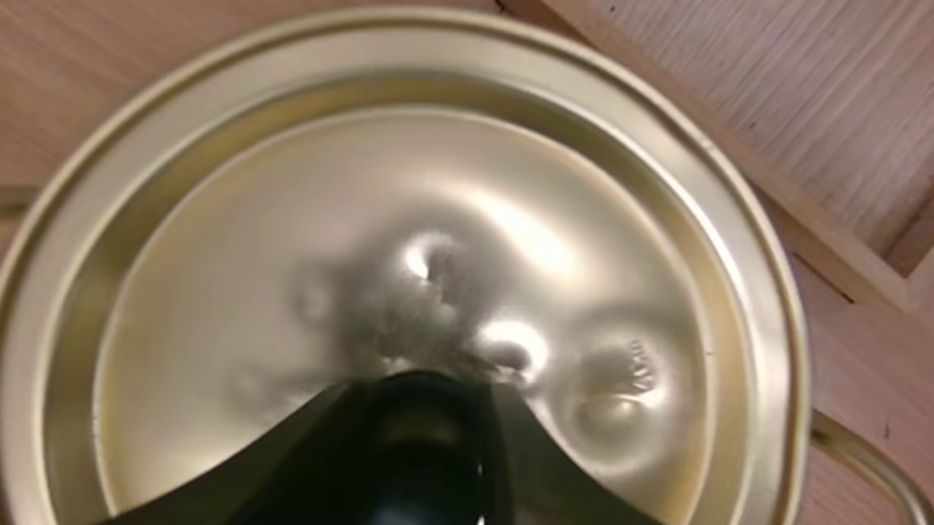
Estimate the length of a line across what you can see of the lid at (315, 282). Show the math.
Actual span ~ 15.4 cm
Edges: (0, 275), (795, 295)
Span in the image = sqrt((795 - 0)**2 + (295 - 275)**2) = 795 px
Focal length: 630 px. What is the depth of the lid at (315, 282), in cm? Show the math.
Depth = focal length * actual span / span in the image = 630 * 15.4 / 795 = 12.2 cm
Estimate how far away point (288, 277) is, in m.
0.129
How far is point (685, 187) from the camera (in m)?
0.127
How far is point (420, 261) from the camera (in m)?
0.132
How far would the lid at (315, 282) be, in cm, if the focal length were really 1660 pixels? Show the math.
Depth = focal length * actual span / span in the image = 1660 * 15.4 / 795 = 32.2 cm
